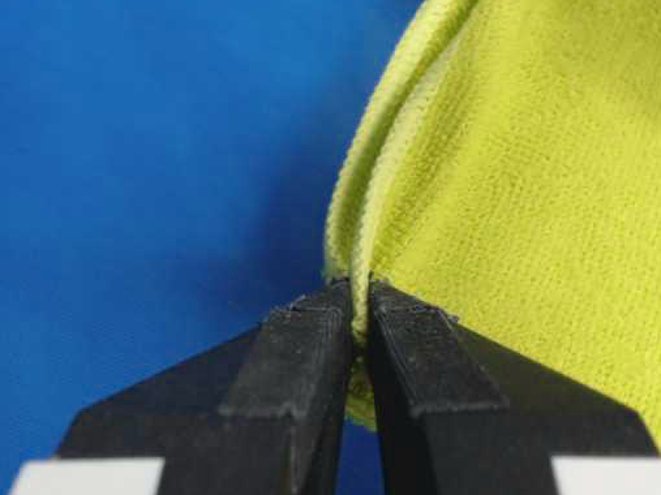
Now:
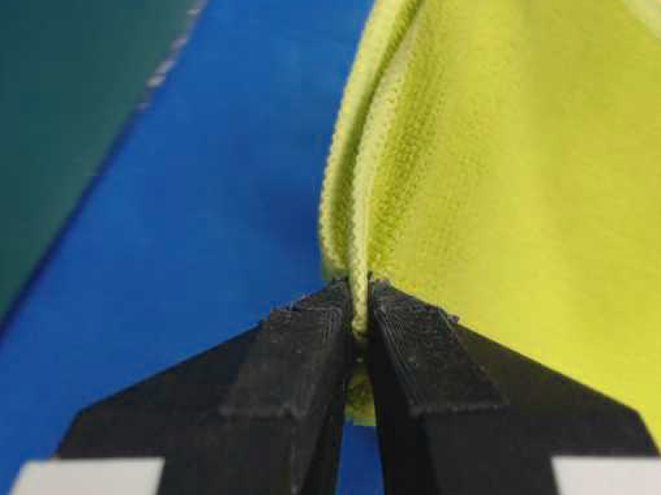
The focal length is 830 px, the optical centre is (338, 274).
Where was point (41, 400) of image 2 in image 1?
out of view
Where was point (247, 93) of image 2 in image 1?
out of view
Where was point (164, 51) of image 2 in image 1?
out of view
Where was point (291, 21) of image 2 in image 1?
out of view
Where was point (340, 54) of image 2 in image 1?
out of view
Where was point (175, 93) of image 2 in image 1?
out of view
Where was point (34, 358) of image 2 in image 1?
out of view
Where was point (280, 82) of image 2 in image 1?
out of view
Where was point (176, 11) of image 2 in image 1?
out of view
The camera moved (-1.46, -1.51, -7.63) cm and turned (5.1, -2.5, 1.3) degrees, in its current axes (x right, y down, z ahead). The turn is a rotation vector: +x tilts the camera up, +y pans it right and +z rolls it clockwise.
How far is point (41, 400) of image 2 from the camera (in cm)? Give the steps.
Match in image 1: out of view, so can't triangulate
Depth by eye ≈ 28.3 cm
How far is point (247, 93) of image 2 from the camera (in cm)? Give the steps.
Match in image 1: out of view, so can't triangulate
Depth by eye ≈ 32.0 cm
